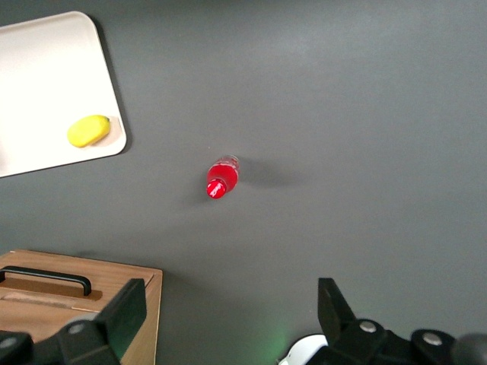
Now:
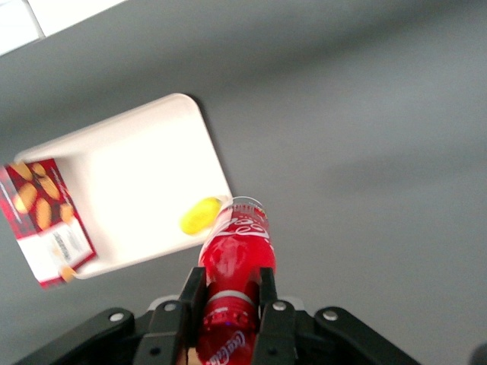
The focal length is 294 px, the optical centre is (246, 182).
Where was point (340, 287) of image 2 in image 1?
[213, 214]
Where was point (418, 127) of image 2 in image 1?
[286, 75]
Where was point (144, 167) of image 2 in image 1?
[41, 79]
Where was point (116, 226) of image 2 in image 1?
[10, 134]
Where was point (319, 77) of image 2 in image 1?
[205, 17]
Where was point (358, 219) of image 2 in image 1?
[231, 152]
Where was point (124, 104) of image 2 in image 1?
[24, 14]
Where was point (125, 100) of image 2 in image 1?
[26, 11]
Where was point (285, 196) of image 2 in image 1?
[169, 123]
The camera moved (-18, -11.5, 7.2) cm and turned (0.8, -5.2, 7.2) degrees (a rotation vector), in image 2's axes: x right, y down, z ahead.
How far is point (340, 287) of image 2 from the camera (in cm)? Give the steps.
Same point in image 1: (213, 214)
Lens distortion: small
Without the rotation = (213, 214) rotated by (-0.8, 5.2, -7.2) degrees = (244, 220)
Disparity in x = 244 − 340 = -96 px
Pixels from centre = 244 − 246 = -2 px
Depth = (focal length × move right − pixels from centre × move ahead) ÷ disparity = (294 × (-18) − (-2) × 7.2) ÷ (-96) = (-5292 − (-14.4)) ÷ (-96) = -5277.6 ÷ (-96) = 55.0 cm
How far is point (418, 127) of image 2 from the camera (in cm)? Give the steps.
Same point in image 1: (286, 75)
Lens distortion: small
Without the rotation = (286, 75) rotated by (-0.8, 5.2, -7.2) degrees = (300, 72)
Disparity in x = 300 − 418 = -118 px
Pixels from centre = 300 − 246 = 54 px
Depth = (focal length × move right − pixels from centre × move ahead) ÷ disparity = (294 × (-18) − 54 × 7.2) ÷ (-118) = (-5292 − 388.8) ÷ (-118) = -5680.8 ÷ (-118) = 48.1 cm
